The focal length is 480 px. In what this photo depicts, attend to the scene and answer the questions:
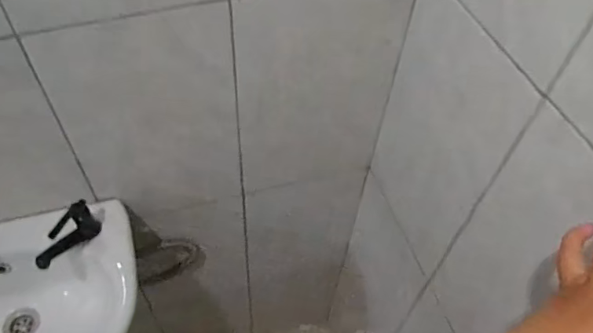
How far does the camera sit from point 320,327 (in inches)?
59.24

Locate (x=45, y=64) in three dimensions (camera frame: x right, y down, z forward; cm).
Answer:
(-32.2, -13.0, 58.3)

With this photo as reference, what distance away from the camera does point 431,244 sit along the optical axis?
76.7 centimetres

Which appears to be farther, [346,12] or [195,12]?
[346,12]

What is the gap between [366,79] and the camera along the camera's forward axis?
30.16 inches

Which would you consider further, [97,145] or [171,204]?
[171,204]

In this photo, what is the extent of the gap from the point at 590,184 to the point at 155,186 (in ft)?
2.12

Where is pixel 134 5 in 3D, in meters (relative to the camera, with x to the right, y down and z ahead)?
(-0.193, -0.190, 0.557)

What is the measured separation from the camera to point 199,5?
1.886 feet

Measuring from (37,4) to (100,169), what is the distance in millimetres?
307

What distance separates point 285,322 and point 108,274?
82.0 cm

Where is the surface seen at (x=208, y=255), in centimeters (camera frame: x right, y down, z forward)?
(-19.5, 19.4, 101.4)

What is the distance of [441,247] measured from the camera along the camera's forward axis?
2.434 feet

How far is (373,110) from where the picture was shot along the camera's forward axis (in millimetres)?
825

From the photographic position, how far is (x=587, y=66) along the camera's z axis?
17.28 inches

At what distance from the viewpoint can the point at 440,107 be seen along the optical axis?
659 mm

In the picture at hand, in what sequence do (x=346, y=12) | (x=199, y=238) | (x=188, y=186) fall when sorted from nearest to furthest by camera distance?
(x=346, y=12), (x=188, y=186), (x=199, y=238)

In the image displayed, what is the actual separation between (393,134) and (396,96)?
0.07 m

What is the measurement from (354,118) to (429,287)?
0.993 feet

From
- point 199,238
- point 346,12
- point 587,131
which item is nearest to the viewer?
point 587,131

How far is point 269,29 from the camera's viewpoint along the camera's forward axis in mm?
643

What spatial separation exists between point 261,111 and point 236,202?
10.88 inches
